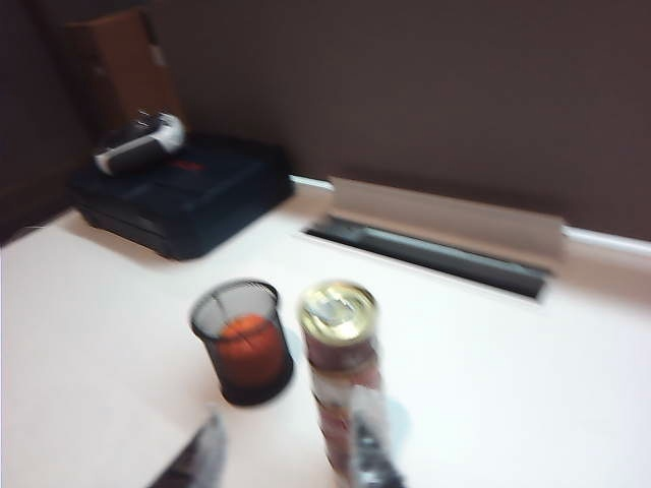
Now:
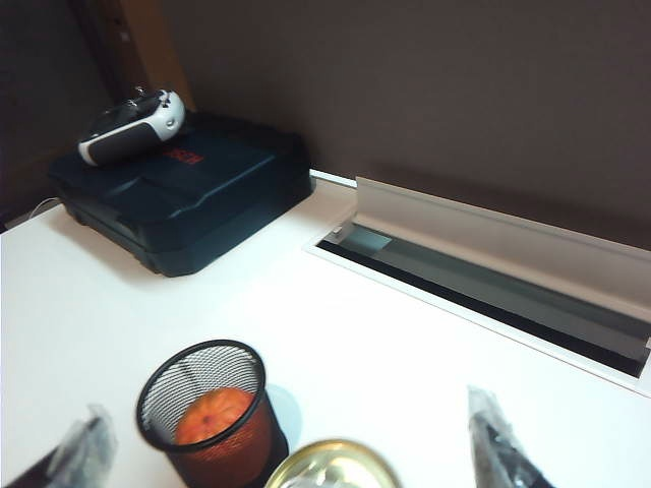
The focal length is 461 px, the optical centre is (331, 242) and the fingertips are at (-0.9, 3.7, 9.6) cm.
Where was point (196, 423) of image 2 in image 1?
[231, 329]
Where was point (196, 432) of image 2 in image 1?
[232, 333]
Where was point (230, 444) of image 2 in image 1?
[255, 343]
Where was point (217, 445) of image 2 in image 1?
[246, 342]
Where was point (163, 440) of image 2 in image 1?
[210, 336]
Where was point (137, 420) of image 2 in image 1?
[192, 326]
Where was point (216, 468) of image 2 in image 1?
[245, 362]
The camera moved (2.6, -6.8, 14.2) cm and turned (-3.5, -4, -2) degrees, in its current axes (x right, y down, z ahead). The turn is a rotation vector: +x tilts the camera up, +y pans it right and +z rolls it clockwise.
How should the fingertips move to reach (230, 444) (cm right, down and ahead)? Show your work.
In image 1: (255, 343)
Lens distortion: small
With the camera's turn undone = (255, 343) rotated by (3.5, 4, 2) degrees = (285, 311)
Shift in y = 311 − 444 = -133 px
Pixels from centre = 311 − 242 = 69 px
Depth = (focal length × move down − pixels from centre × move ahead) ÷ shift = (461 × (-6.8) − 69 × 14.2) ÷ (-133) = (-3134.8 − 979.8) ÷ (-133) = -4114.6 ÷ (-133) = 30.9 cm
Right of the camera = (x − centre x) × depth ÷ focal length = (230 − 331) × 30.9 ÷ 461 = -6.8 cm
Down from the camera = (y − centre y) × depth ÷ focal length = (444 − 242) × 30.9 ÷ 461 = 13.5 cm
Offset = (right, down, depth) − fingertips = (-6.8, 13.5, 30.9) − (-0.9, 3.7, 9.6) = (-5.9, 9.8, 21.3) cm
Would the fingertips close on that exact spot? no
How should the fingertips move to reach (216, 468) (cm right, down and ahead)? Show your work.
In image 1: (245, 362)
Lens distortion: small
With the camera's turn undone = (245, 362) rotated by (3.5, 4, 2) degrees = (275, 329)
Shift in y = 329 − 468 = -139 px
Pixels from centre = 329 − 242 = 87 px
Depth = (focal length × move down − pixels from centre × move ahead) ÷ shift = (461 × (-6.8) − 87 × 14.2) ÷ (-139) = (-3134.8 − 1235.4) ÷ (-139) = -4370.2 ÷ (-139) = 31.4 cm
Right of the camera ≈ -7.8 cm
Down from the camera ≈ 15.2 cm
Offset = (right, down, depth) − fingertips = (-7.8, 15.2, 31.4) − (-0.9, 3.7, 9.6) = (-6.9, 11.5, 21.8) cm
Would the fingertips close on that exact spot? no
